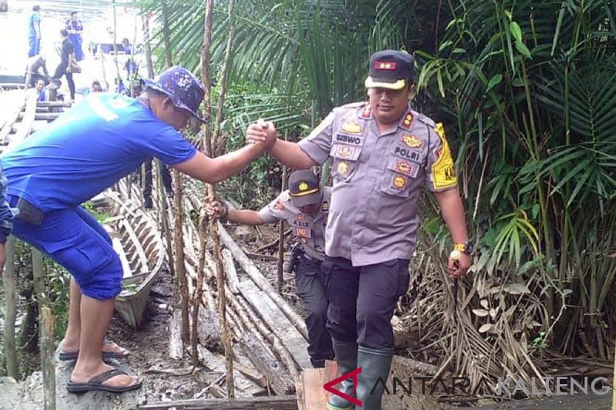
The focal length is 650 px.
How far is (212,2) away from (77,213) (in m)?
1.38

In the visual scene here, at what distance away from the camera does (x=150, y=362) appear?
196 inches

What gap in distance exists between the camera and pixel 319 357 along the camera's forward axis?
4.08m

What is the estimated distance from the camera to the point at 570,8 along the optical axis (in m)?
3.12

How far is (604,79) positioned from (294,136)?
161 inches

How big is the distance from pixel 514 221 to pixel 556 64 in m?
0.85

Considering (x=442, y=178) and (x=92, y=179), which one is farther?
(x=92, y=179)

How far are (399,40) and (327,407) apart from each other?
211cm

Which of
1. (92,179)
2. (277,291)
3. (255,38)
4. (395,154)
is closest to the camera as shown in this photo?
(395,154)

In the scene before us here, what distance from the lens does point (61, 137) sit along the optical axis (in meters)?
3.31

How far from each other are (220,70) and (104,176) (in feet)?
4.48

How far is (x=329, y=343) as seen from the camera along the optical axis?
4.10 m

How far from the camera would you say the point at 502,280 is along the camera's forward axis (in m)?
3.72

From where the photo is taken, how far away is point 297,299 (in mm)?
6648

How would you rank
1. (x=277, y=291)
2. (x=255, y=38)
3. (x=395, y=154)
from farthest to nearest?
(x=277, y=291) > (x=255, y=38) > (x=395, y=154)

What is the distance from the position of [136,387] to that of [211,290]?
294 cm

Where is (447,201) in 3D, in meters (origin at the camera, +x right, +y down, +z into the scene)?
(0.62, -0.01, 2.86)

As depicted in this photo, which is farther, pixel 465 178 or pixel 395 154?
pixel 465 178

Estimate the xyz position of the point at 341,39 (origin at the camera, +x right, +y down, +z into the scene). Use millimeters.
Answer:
(204, -1018, 3971)

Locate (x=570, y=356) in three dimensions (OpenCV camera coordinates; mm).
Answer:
(1556, 901, 3832)

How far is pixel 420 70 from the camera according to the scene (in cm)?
363

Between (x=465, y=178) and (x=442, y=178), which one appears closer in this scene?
(x=442, y=178)

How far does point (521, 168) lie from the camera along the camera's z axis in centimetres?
344
